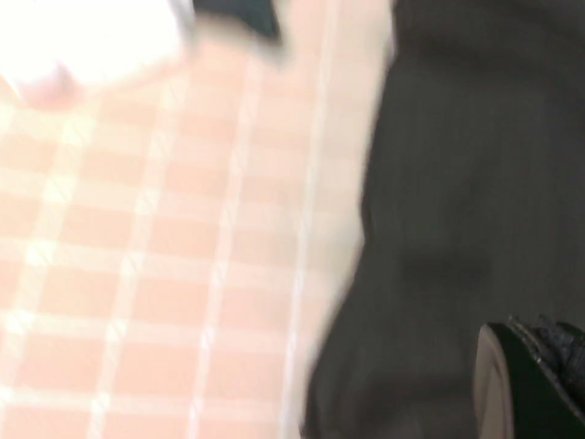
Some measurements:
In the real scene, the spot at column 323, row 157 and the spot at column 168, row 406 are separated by 17.2 cm, point to point.
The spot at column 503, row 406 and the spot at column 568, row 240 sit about 30.8 cm from each other.
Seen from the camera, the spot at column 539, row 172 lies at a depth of 37.5 cm.
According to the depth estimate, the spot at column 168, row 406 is 28.9 cm from the camera.
